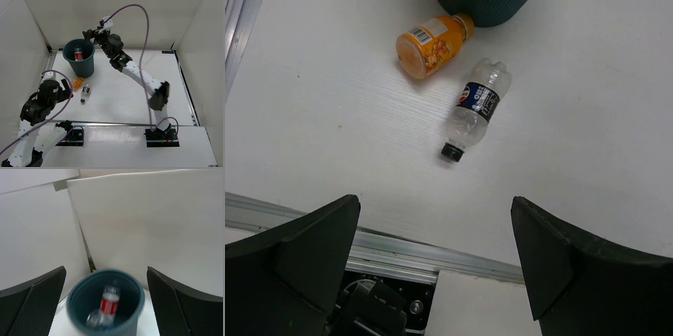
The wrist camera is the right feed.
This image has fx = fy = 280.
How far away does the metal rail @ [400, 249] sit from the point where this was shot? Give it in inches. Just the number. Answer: 16.4
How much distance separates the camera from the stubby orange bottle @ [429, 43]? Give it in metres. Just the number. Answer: 0.355
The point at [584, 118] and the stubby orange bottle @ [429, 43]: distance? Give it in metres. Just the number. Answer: 0.297
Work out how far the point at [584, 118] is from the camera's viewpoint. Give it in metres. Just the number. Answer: 0.473
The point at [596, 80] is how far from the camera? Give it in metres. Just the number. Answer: 0.478
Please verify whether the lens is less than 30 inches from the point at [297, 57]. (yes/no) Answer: Yes.
